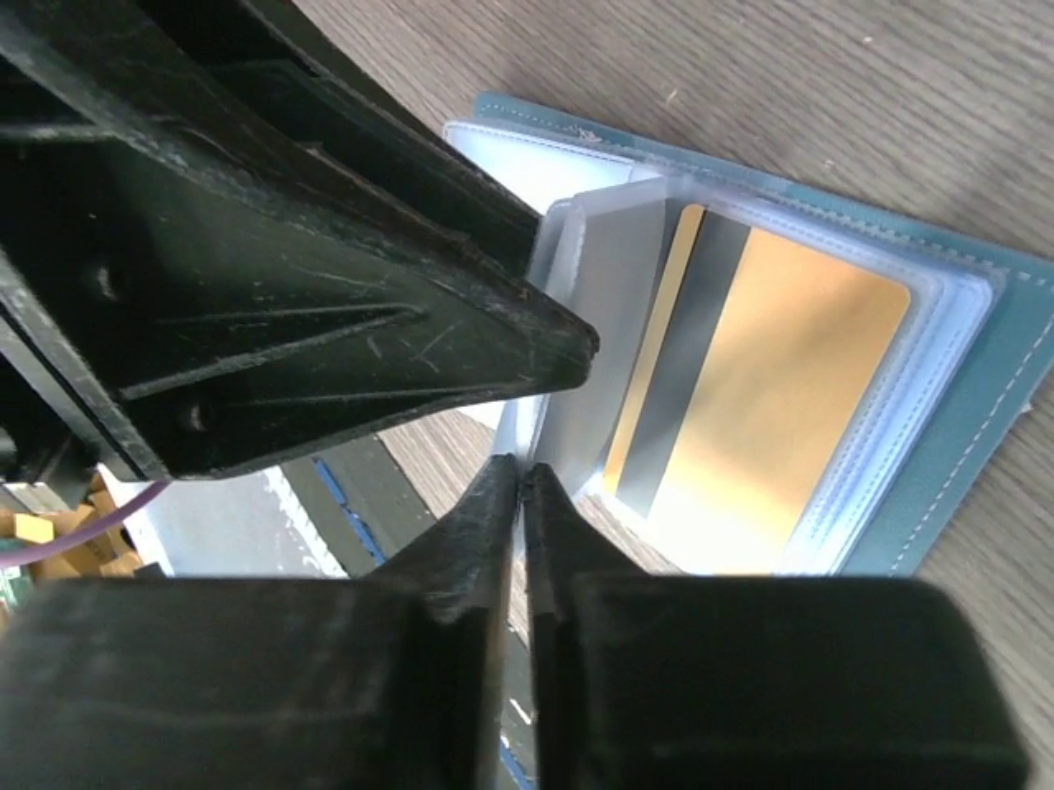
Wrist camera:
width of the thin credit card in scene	2.0 inches.
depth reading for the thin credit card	5.6 inches.
